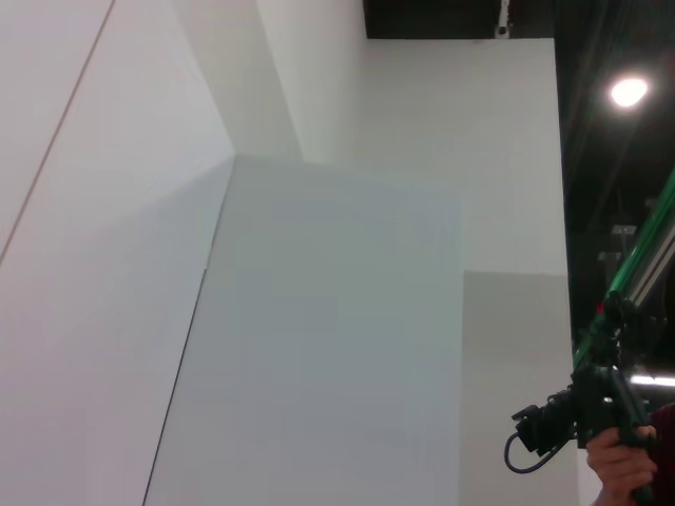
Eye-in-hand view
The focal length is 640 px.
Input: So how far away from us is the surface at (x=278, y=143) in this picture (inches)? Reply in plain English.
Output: Somewhere near 54.7in.
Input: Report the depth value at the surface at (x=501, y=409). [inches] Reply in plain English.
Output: 71.2in, roughly.
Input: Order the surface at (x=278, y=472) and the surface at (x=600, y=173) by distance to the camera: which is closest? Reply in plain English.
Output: The surface at (x=278, y=472) is nearer.
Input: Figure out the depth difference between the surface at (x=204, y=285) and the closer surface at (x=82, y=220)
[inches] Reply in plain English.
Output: It's 12.2in farther away.
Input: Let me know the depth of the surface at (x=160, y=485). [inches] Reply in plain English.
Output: Its depth is about 31.7in.
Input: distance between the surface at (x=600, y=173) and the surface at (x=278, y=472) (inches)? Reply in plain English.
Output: Estimated: 156.2in.
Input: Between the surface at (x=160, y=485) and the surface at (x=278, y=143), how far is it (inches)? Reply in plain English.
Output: I get 31.3in.
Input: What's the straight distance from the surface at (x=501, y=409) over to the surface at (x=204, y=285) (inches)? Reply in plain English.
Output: Around 45.3in.
